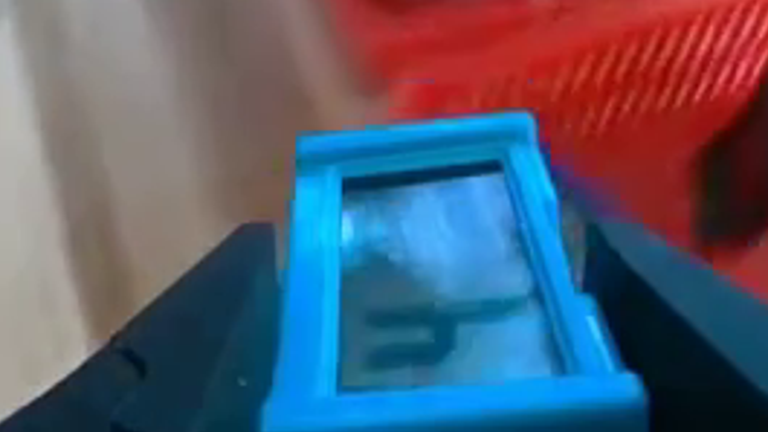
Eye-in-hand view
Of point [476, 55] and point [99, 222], point [99, 222] is lower.
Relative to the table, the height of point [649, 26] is 5cm.
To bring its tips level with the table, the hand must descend 17cm.
